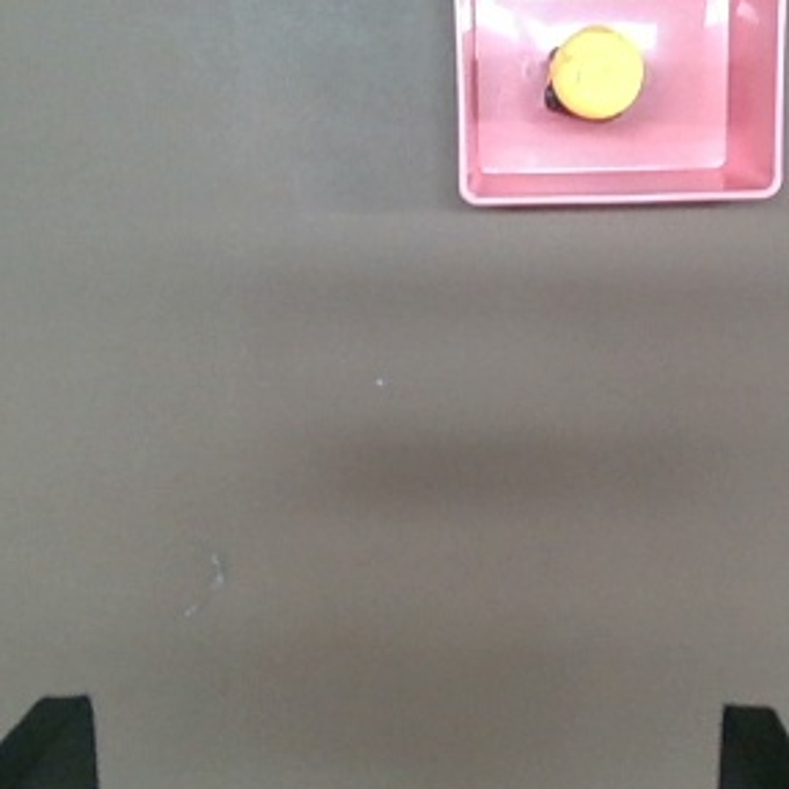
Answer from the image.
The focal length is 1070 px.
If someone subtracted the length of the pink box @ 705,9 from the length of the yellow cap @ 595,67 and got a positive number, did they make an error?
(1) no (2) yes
(2)
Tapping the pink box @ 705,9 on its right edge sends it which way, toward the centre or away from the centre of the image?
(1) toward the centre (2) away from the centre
(1)
